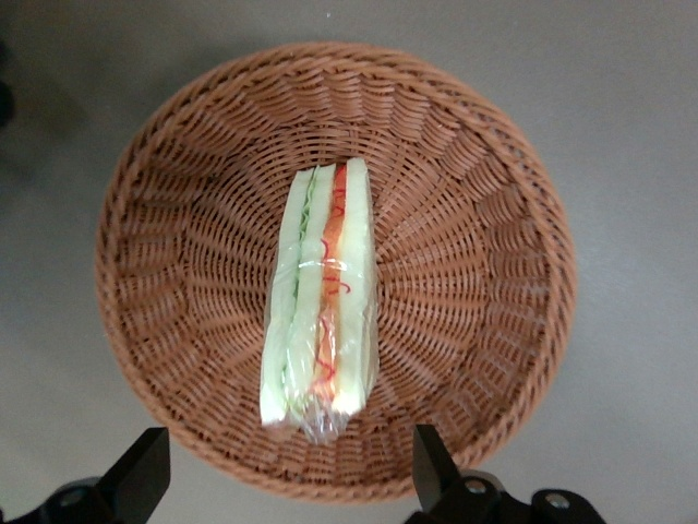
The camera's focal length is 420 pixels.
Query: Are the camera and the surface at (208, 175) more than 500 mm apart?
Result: nope
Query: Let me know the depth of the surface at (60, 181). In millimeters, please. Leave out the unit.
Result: 309
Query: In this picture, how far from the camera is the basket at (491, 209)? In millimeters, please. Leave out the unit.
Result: 263
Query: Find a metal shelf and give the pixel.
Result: not in this picture
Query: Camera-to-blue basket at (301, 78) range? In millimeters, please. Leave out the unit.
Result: no blue basket visible
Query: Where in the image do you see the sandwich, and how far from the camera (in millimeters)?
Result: (321, 300), 213 mm
